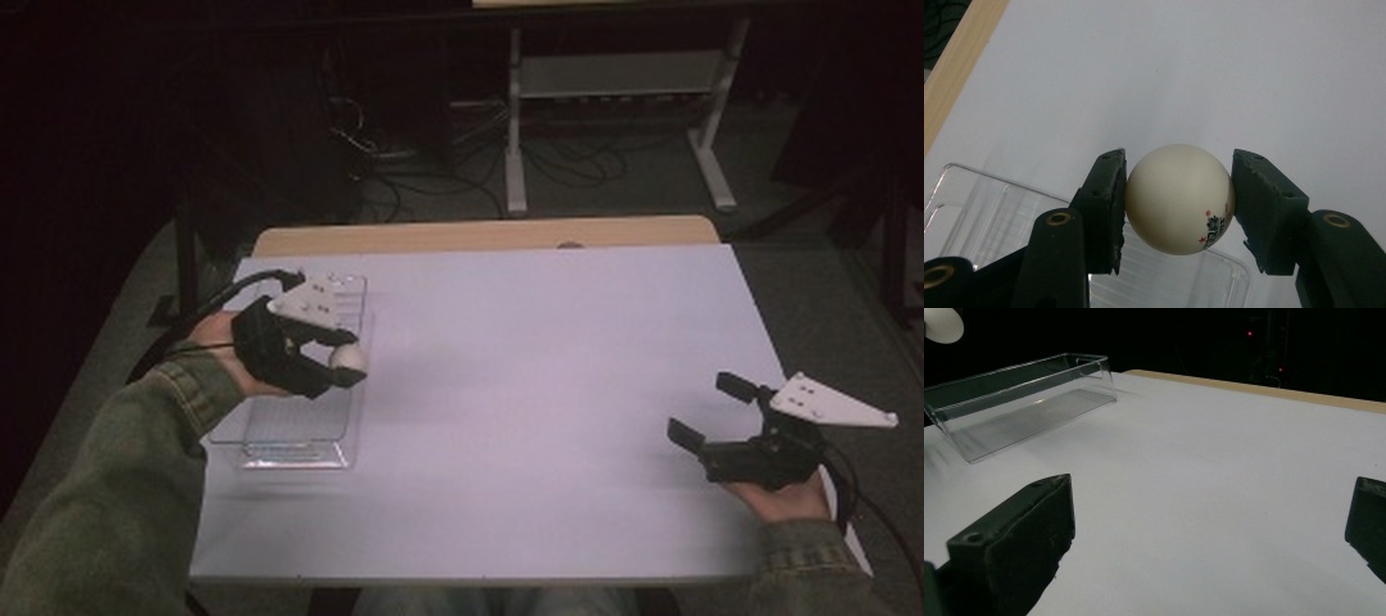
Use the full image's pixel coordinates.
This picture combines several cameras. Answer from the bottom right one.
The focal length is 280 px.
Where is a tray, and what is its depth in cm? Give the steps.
Pixel: (1019, 398)
Endpoints: (938, 427), (1111, 384)
Apparent span = √((1111 − 938)² + (427 − 384)²) = 178 px
Real span ≈ 25.2 cm
Distance from the camera = focal length × real span ÷ apparent span = 280 × 25.2 ÷ 178 = 39.6 cm
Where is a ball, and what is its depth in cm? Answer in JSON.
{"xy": [939, 322], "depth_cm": 27.9}
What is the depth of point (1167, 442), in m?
0.363
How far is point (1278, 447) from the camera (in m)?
0.319
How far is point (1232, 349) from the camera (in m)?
1.521
